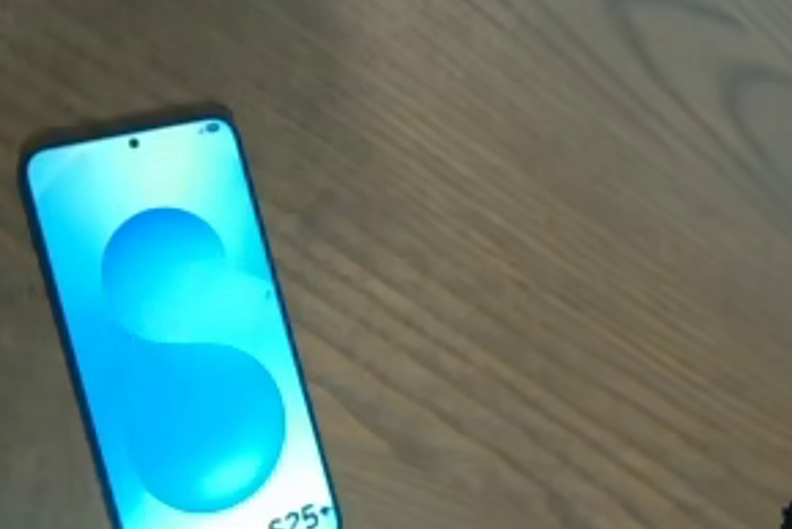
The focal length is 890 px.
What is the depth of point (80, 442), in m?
0.28
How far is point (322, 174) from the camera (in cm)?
33.9
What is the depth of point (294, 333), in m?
0.33
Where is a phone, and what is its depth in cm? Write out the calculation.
Pixel: (141, 209)
Edge pixels: (74, 388), (288, 329)
Apparent size = √((288 - 74)² + (388 - 329)²) = 222 px
True size ≈ 7.3 cm
Depth = focal length · true size / apparent size = 890 · 7.3 / 222 = 29.3 cm
